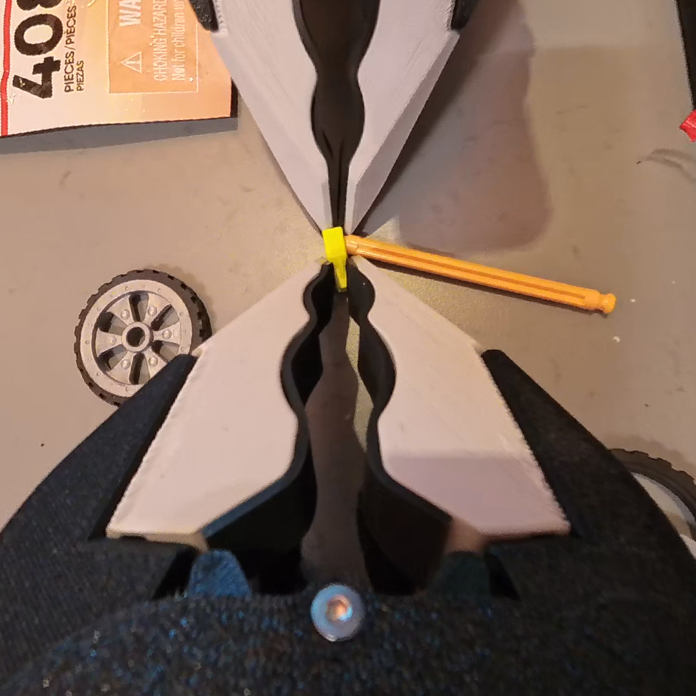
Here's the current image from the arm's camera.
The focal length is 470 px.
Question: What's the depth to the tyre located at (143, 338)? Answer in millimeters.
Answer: 160 mm

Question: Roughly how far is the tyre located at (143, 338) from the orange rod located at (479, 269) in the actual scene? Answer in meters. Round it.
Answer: 0.11 m

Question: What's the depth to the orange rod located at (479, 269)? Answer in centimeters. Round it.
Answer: 14 cm

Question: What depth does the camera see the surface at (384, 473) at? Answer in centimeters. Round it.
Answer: 7 cm

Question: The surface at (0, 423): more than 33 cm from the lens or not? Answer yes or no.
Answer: No

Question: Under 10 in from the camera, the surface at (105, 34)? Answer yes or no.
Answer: Yes

